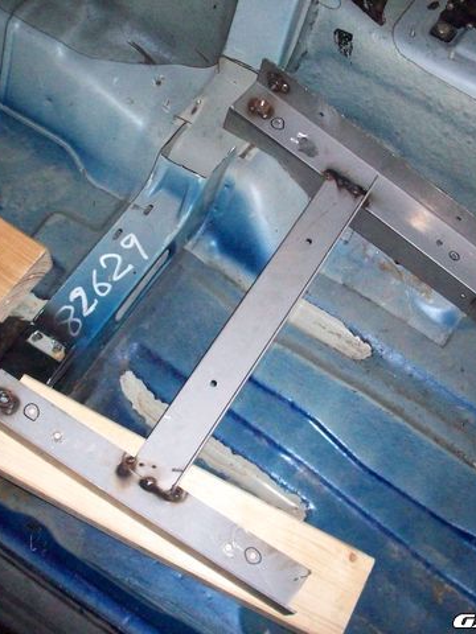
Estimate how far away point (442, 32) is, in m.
1.138
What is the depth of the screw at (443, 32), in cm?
114.5
